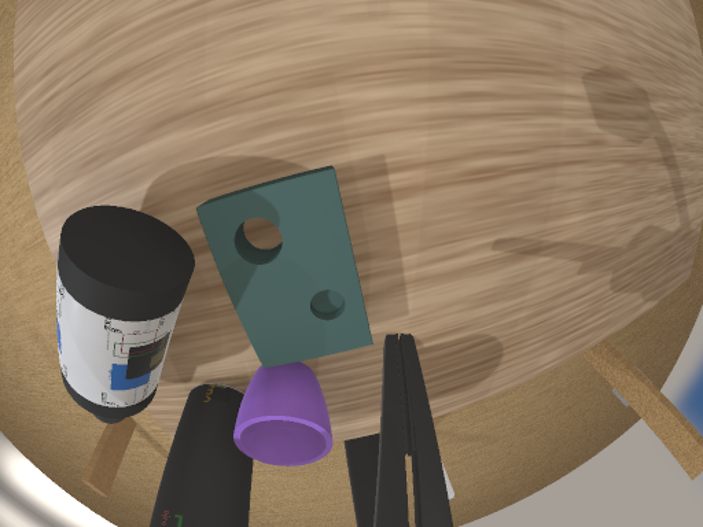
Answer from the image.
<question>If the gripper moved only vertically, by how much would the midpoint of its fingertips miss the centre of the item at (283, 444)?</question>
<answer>9.4cm</answer>
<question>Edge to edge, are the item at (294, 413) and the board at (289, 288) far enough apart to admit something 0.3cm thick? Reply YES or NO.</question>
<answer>YES</answer>
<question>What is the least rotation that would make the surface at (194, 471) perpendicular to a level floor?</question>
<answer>0 deg</answer>
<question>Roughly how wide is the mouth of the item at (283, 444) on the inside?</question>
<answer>4.7cm</answer>
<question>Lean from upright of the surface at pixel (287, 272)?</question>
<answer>90 deg</answer>
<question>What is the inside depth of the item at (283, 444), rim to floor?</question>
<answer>4.3cm</answer>
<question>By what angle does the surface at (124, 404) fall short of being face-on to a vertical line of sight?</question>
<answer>42 deg</answer>
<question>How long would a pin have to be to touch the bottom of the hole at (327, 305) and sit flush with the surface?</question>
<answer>0.7cm</answer>
